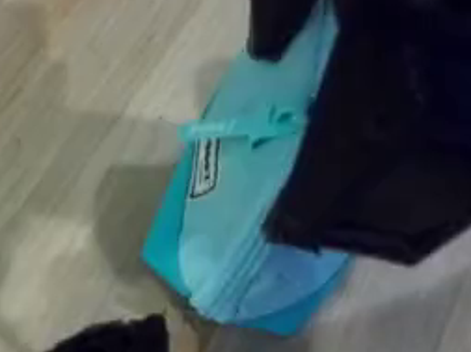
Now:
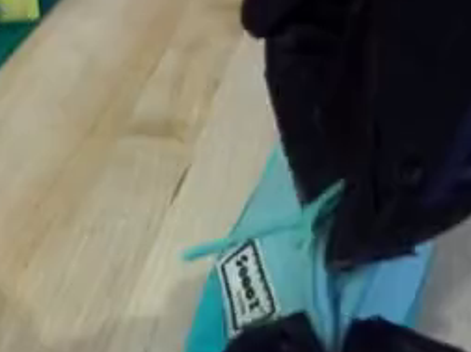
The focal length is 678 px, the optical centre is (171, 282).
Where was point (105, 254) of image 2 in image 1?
[141, 19]
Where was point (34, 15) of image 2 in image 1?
out of view
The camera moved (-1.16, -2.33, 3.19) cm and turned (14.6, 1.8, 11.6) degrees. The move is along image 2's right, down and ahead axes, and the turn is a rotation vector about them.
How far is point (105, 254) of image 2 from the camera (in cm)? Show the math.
In image 1: (141, 19)
Lens distortion: small
Without the rotation = (141, 19) rotated by (-14.6, -1.8, -11.6) degrees = (90, 215)
Parallax in y = 215 − 254 = -39 px
Pixels from centre = 215 − 282 = -67 px
Depth = (focal length × move down − pixels from centre × move ahead) ÷ parallax = (678 × (-2.33) − (-67) × 3.19) ÷ (-39) = (-1579.74 − (-213.73)) ÷ (-39) = -1366.01 ÷ (-39) = 35.0 cm
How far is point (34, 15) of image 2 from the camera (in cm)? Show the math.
In image 1: out of view, so can't triangulate
Depth by eye ≈ 47.3 cm
